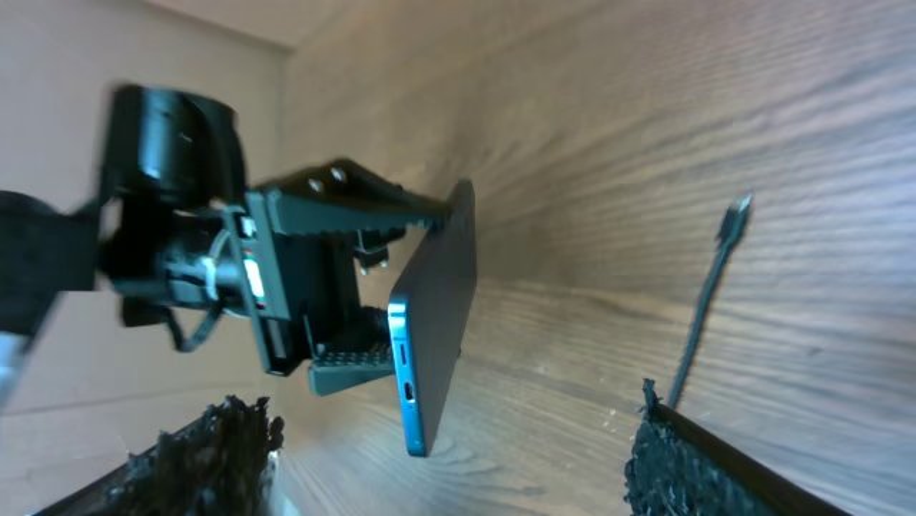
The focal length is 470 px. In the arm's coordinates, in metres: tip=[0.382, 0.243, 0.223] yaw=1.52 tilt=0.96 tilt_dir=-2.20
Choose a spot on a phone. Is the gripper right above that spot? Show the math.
Phone: pixel (431, 300)
Where the gripper would land: (790, 335)
Gap right in the image ≈ -0.078 m
Gap up in the image ≈ 0.020 m
Image right, in the arm's axes = (cos(yaw), sin(yaw)) = (cos(1.52), sin(1.52)) = (0.051, 0.999)
Image up, in the arm's axes = (-sin(yaw), cos(yaw)) = (-0.999, 0.051)
Move = gap right * image right + gap up * image up = -0.078 * (0.051, 0.999) + 0.020 * (-0.999, 0.051) = (-0.024, -0.077) m
New position = tip + move = (0.382, 0.243) + (-0.024, -0.077) = (0.358, 0.166) m
Length of the move = sqrt((-0.024)^2 + (-0.077)^2) = 0.081 m
Lined up (within 0.02 m)? 0.081 >= 0.02, so no
